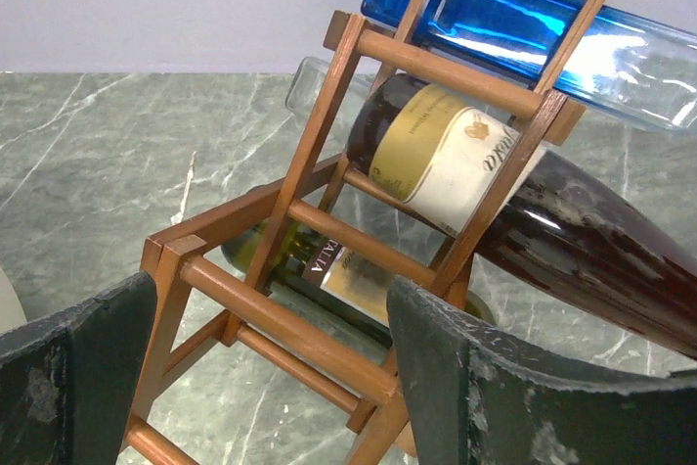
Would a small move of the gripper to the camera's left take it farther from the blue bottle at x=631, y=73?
Yes.

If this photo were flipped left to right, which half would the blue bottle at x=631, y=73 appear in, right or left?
Left.

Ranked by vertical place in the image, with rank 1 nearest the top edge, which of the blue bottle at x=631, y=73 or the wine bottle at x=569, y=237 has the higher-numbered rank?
The wine bottle.

